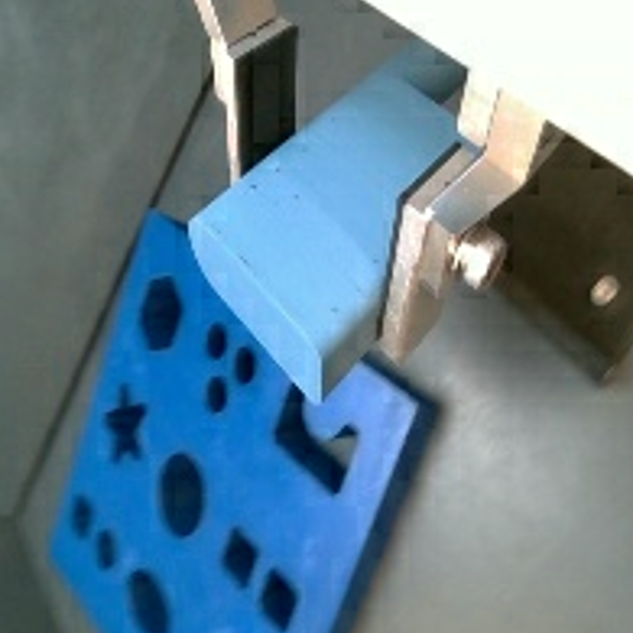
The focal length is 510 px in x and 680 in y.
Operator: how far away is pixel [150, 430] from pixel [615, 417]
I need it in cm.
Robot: It comes to 28.9 cm.
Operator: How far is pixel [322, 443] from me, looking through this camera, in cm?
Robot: Pixel [322, 443] sits about 34.4 cm away.
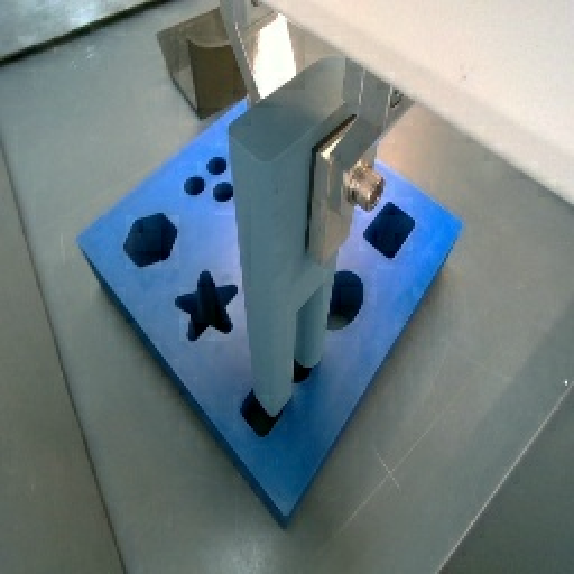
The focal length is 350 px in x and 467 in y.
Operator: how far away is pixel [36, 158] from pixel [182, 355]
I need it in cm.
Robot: It comes to 29.8 cm.
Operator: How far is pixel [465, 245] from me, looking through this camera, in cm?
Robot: Pixel [465, 245] sits about 35.0 cm away.
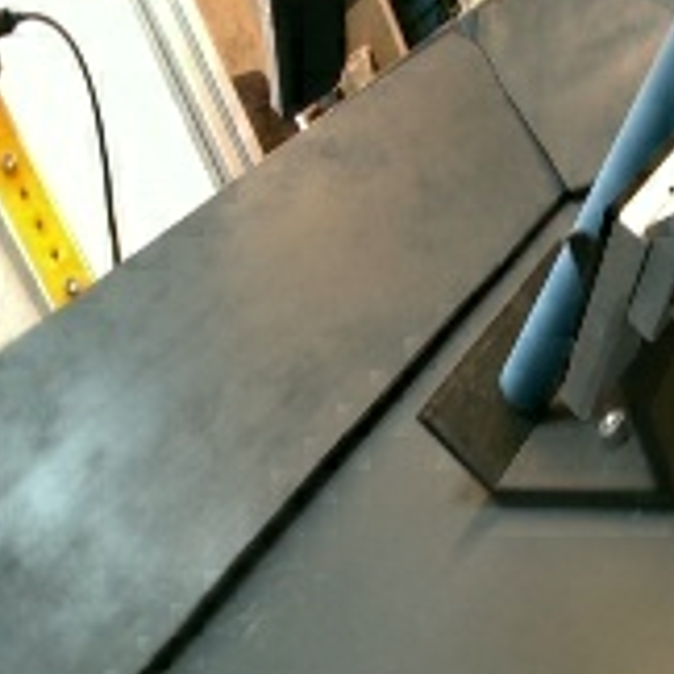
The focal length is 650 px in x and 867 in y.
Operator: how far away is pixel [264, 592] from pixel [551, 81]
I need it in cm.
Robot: It comes to 42.1 cm.
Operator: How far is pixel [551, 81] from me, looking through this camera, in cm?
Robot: Pixel [551, 81] sits about 56.4 cm away.
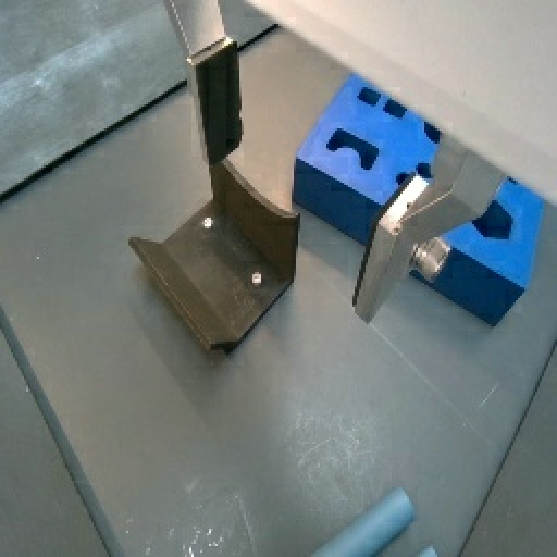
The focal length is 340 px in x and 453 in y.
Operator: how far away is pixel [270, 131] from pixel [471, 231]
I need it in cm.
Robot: It comes to 25.5 cm.
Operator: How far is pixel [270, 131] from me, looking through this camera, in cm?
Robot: Pixel [270, 131] sits about 44.6 cm away.
